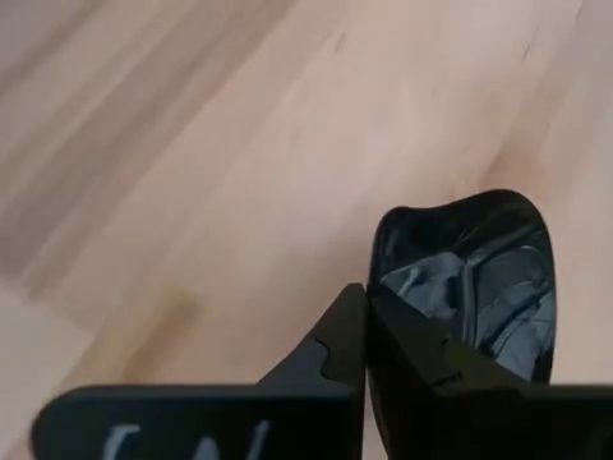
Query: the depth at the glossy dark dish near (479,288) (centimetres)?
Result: I'd say 11.8 cm.
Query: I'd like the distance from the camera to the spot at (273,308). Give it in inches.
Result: About 6.0 in from the camera.
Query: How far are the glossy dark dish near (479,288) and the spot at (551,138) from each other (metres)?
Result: Close to 0.122 m.
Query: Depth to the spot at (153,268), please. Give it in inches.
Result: It's 5.7 in away.
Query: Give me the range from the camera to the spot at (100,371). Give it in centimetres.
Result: Close to 13.6 cm.
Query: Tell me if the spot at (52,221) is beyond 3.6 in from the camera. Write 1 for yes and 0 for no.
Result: 1
